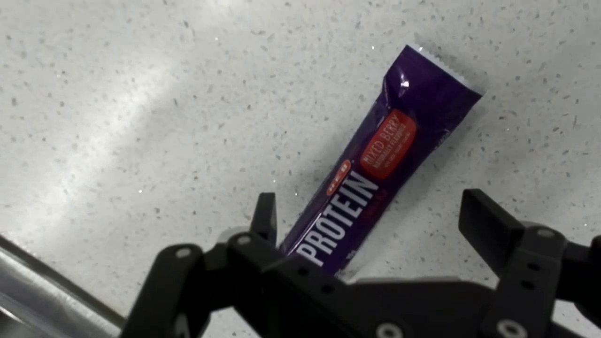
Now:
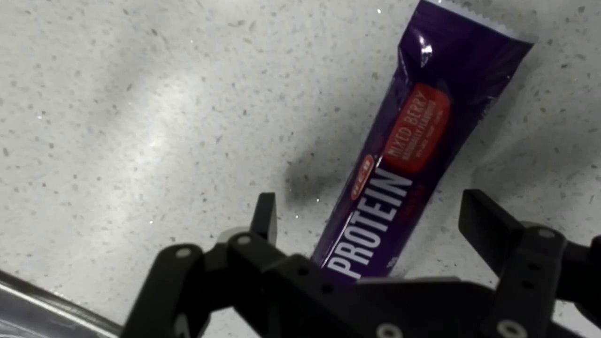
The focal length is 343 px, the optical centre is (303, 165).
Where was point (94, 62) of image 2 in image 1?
[124, 38]
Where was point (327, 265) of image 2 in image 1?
[296, 250]
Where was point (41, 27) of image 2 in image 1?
out of view
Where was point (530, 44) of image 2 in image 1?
[480, 95]
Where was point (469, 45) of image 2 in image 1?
[436, 86]
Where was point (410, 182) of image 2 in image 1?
[377, 187]
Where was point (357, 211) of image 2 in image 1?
[329, 205]
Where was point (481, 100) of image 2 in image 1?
[440, 131]
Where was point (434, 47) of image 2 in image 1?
[410, 83]
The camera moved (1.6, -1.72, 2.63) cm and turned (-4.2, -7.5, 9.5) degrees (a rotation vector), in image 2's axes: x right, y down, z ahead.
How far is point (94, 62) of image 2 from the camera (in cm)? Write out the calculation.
Match in image 1: (124, 38)
Lens distortion: small
Without the rotation = (124, 38) rotated by (4.2, 7.5, -9.5) degrees = (154, 44)
Shift in x = 154 - 94 = 60 px
Pixels from centre = 154 - 303 = -149 px
Depth = (focal length × move right - pixels from centre × move ahead) / shift = (343 × 1.6 - (-149) × 2.63) / 60 = (548.8 - (-391.87)) / 60 = 940.67 / 60 = 15.7 cm
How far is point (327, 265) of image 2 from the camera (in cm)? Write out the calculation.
Match in image 1: (296, 250)
Lens distortion: small
Without the rotation = (296, 250) rotated by (4.2, 7.5, -9.5) degrees = (353, 221)
Shift in y = 221 - 265 = -44 px
Pixels from centre = 221 - 165 = 56 px
Depth = (focal length × move down - pixels from centre × move ahead) / shift = (343 × (-1.72) - 56 × 2.63) / (-44) = (-589.96 - 147.28) / (-44) = -737.24 / (-44) = 16.8 cm
